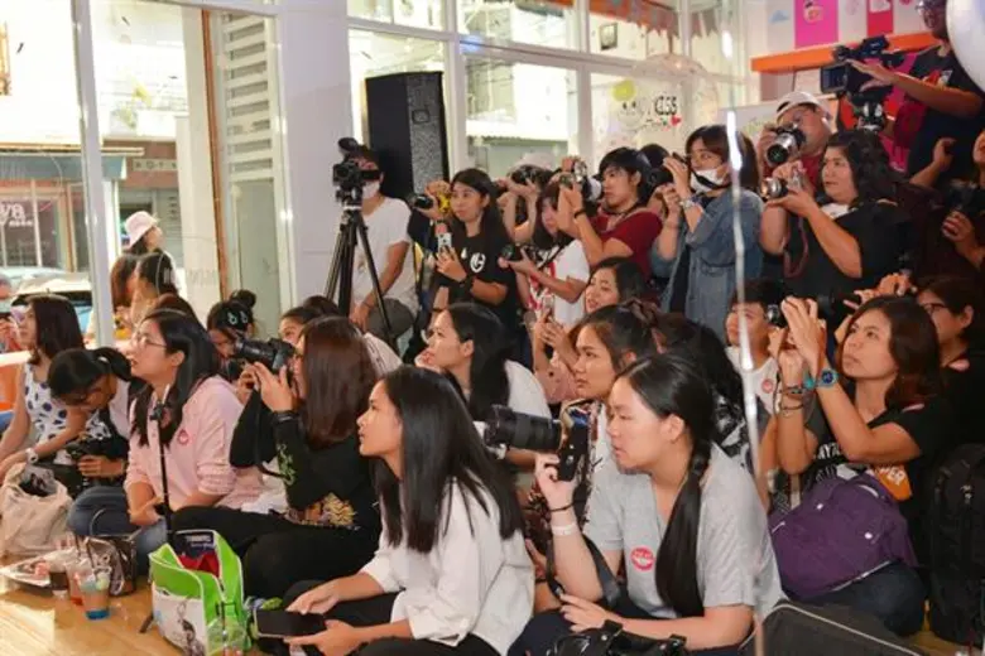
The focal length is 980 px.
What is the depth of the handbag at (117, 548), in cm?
320.0
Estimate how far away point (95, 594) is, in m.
2.974
